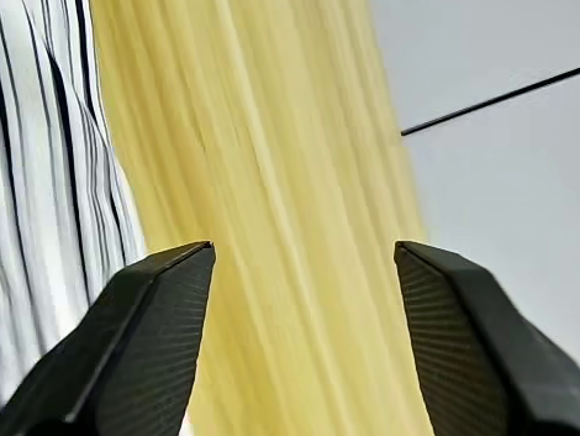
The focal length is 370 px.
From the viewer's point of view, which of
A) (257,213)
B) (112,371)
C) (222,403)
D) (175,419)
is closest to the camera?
(112,371)

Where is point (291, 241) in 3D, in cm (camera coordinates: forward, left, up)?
(27.8, -0.2, -1.8)

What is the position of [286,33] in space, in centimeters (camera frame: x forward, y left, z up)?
(33.9, 0.2, 16.4)

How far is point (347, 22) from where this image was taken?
0.545 m

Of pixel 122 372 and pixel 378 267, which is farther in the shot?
pixel 378 267

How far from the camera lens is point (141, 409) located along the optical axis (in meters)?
0.063

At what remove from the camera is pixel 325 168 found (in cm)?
35.2

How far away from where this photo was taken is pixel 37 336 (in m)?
0.123

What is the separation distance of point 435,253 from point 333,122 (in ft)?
1.085

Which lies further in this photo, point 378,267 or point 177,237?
point 378,267

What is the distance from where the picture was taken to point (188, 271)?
84 millimetres

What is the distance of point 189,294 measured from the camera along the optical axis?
0.086 meters

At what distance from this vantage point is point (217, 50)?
0.815ft

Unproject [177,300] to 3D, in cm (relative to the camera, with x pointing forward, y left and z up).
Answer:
(7.8, 2.3, -1.7)

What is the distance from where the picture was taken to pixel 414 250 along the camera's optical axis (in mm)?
90

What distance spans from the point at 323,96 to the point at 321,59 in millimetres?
47

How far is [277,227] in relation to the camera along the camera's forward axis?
266 millimetres

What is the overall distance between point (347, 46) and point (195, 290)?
498mm

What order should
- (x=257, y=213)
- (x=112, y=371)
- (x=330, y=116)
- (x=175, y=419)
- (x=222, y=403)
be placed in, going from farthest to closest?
1. (x=330, y=116)
2. (x=257, y=213)
3. (x=222, y=403)
4. (x=175, y=419)
5. (x=112, y=371)

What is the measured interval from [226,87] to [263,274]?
0.124 metres

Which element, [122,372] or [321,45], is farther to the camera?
[321,45]

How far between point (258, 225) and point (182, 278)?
0.550 ft

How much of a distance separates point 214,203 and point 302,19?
25.4cm
